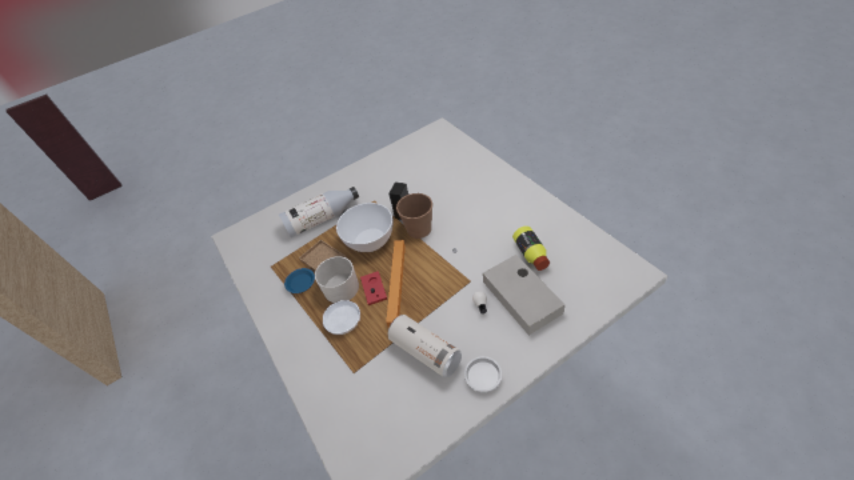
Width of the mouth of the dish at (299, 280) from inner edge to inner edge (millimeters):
56 mm
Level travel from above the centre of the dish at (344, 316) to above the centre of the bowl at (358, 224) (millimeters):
209 mm
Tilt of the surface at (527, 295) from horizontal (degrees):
0°
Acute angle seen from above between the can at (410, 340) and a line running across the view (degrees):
39°
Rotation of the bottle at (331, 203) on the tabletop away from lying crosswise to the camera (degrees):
30°
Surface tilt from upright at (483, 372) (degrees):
90°
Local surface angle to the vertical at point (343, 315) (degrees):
90°
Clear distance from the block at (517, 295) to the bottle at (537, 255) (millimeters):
14 mm
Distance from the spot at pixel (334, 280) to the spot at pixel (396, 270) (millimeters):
138 mm
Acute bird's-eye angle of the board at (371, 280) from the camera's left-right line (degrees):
72°
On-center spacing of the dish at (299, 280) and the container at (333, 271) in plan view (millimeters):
94 mm
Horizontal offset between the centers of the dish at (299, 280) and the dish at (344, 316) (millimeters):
146 mm
